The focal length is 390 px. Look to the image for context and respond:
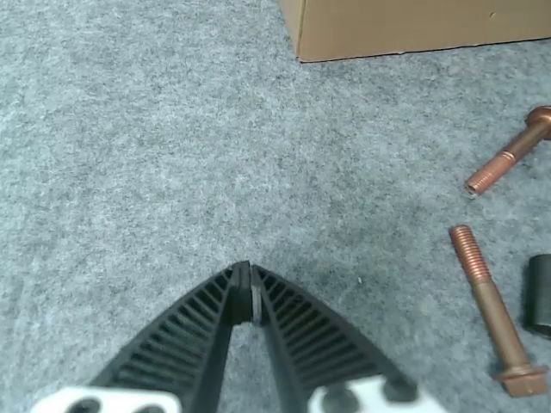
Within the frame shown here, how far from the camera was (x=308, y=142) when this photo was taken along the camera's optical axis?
214 mm

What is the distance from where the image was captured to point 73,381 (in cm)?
15.5

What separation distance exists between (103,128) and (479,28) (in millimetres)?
232

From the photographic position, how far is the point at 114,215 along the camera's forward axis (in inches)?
7.40

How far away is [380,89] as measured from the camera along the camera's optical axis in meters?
0.234

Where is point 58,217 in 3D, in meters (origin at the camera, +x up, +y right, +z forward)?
(-0.005, -0.103, 0.186)

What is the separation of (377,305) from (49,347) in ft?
0.460

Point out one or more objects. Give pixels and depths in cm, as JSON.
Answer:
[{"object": "sleeve", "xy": [541, 292], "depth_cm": 16.9}]

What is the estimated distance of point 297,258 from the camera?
0.183m

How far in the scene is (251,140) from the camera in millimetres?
212

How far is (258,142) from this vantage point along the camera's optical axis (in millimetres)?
212

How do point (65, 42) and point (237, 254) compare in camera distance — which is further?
point (65, 42)

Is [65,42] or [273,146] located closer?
[273,146]

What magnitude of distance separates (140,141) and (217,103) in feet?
0.158

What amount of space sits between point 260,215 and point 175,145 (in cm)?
6.1

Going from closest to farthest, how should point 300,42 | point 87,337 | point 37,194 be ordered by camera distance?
point 87,337
point 37,194
point 300,42

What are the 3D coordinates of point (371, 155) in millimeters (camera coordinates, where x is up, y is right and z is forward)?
(28, 53, 212)

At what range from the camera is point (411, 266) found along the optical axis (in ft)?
0.604
